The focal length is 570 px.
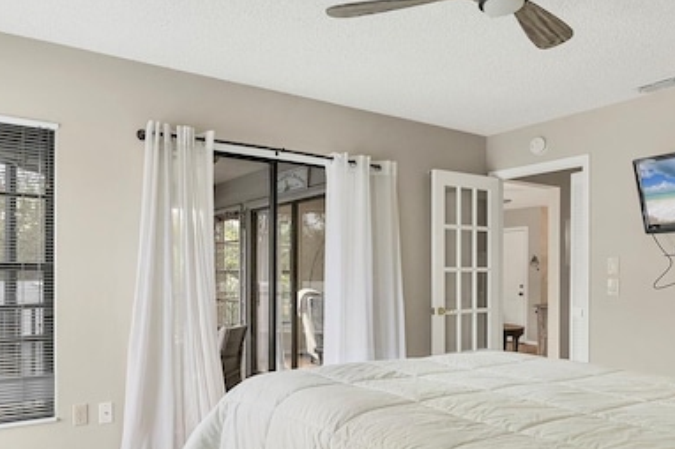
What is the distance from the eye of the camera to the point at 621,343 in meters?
4.19

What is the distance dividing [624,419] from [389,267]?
2816 mm

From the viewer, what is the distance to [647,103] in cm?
416

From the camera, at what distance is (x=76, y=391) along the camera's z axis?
3015mm

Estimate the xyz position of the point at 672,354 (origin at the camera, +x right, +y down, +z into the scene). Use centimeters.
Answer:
(219, 87, 392)

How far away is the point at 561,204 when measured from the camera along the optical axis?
6436 millimetres

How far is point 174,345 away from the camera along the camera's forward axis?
3210mm

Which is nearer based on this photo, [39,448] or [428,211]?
[39,448]

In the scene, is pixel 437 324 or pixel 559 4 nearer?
pixel 559 4

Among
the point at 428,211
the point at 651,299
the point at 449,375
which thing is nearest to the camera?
the point at 449,375

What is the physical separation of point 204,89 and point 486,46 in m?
1.69

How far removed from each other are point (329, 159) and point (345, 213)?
0.40 metres

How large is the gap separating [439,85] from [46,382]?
119 inches

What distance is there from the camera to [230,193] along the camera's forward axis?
394cm

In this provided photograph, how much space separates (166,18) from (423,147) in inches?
100.0

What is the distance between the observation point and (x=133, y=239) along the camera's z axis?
10.7ft

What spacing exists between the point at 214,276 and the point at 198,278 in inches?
7.3

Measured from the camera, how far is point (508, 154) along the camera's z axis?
5093 mm

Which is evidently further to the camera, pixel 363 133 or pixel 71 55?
pixel 363 133

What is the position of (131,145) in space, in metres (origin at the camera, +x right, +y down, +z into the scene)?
(-1.22, -0.46, 3.32)

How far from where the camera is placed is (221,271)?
3.89 metres

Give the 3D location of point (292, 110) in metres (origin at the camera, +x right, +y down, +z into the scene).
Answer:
(-0.33, -0.79, 4.06)

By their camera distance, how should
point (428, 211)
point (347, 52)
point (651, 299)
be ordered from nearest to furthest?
point (347, 52) < point (651, 299) < point (428, 211)
